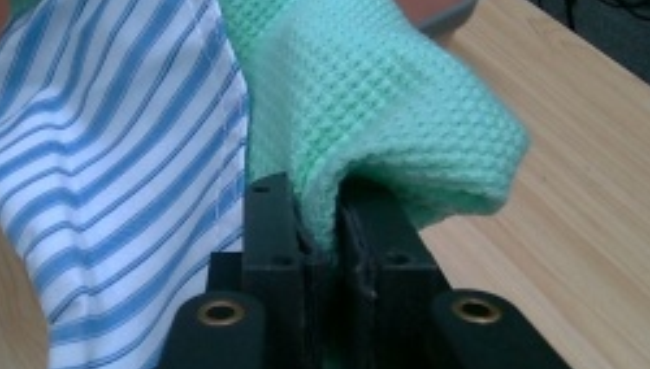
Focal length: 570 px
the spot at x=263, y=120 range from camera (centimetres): 10.9
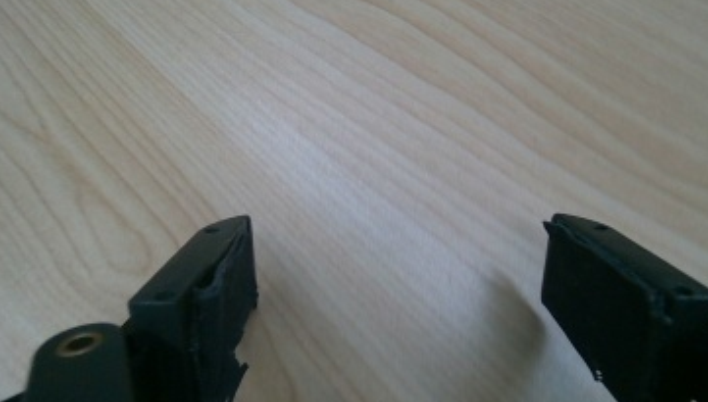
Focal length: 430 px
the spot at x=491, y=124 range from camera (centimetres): 13.8
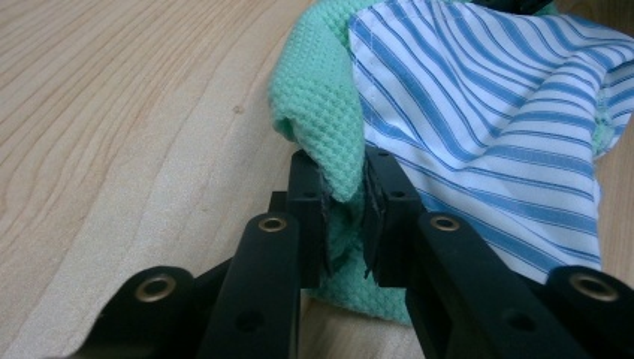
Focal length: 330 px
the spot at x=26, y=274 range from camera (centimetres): 9.2
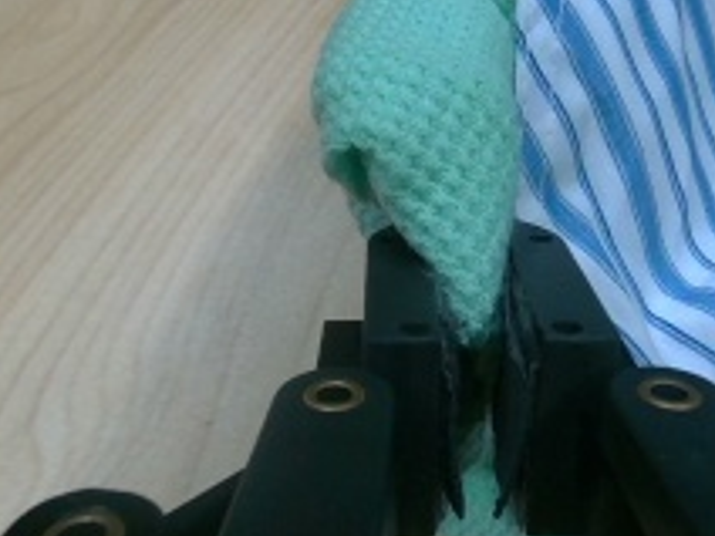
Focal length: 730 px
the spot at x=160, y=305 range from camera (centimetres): 17.6
